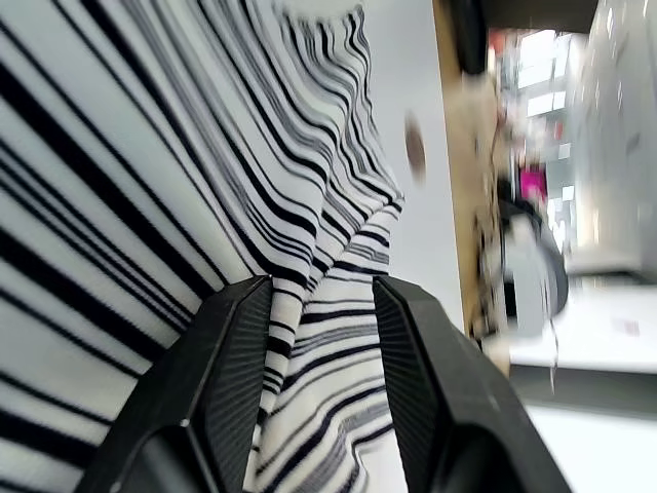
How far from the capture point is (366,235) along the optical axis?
16.9cm

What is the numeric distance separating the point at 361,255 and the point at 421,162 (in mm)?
140

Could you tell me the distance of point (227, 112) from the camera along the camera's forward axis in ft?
0.314

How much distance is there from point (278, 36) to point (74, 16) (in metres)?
0.072

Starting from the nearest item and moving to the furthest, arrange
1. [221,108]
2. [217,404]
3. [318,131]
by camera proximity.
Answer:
[217,404], [221,108], [318,131]

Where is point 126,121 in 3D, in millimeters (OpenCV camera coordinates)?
(-46, -33, 72)

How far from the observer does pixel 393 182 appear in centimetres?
20.3

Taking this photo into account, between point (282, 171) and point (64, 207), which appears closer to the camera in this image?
point (64, 207)

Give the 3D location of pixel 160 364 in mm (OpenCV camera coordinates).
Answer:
(-33, 20, 63)

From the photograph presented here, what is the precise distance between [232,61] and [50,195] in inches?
2.67

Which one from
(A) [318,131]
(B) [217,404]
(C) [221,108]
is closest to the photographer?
(B) [217,404]

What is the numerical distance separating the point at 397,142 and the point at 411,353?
0.187 metres

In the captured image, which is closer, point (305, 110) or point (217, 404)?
point (217, 404)

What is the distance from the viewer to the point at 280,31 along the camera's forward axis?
118 mm

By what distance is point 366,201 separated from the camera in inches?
6.67

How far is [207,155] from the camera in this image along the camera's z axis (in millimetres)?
89

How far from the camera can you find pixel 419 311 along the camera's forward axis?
2.81 inches

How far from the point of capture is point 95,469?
0.155ft

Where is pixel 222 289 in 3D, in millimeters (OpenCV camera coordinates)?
(-30, 7, 90)

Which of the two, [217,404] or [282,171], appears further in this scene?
[282,171]

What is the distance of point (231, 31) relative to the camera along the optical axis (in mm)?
98

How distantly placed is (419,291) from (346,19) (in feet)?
0.500

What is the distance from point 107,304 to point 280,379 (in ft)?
0.180
